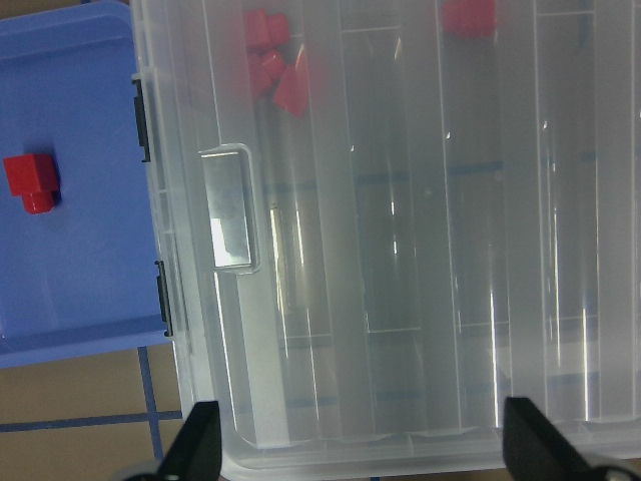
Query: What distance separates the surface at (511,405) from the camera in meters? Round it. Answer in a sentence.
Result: That's 0.14 m.
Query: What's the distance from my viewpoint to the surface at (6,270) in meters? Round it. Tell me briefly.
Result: Somewhere near 0.49 m.
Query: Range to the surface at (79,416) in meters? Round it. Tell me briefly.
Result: Depth: 0.52 m.
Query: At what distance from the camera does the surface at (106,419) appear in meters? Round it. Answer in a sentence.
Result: The surface at (106,419) sits about 0.52 m away.
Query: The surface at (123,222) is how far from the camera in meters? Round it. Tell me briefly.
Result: Close to 0.49 m.
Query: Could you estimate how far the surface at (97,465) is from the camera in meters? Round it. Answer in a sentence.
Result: I'd estimate 0.53 m.
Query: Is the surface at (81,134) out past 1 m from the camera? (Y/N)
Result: N
